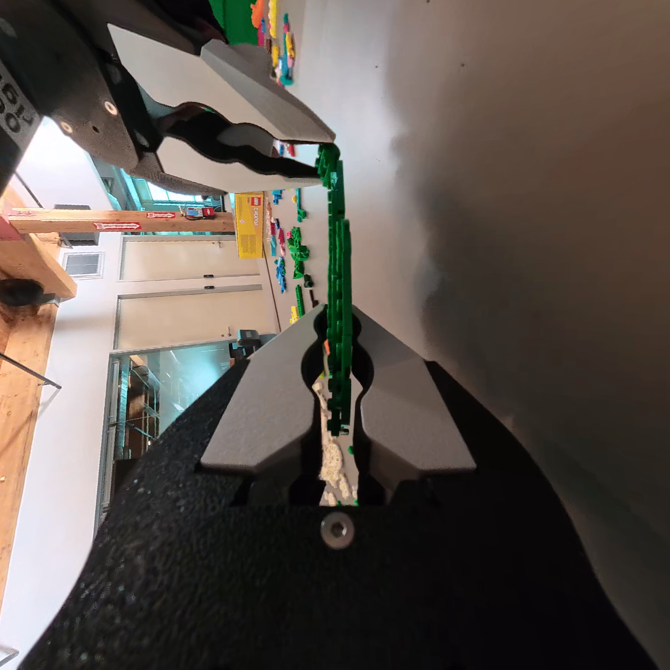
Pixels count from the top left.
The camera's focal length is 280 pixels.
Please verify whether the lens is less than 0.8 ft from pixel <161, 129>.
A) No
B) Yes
B)
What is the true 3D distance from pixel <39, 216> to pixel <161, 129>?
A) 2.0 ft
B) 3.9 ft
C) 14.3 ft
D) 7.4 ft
C)
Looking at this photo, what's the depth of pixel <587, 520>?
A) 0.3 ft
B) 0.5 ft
A)
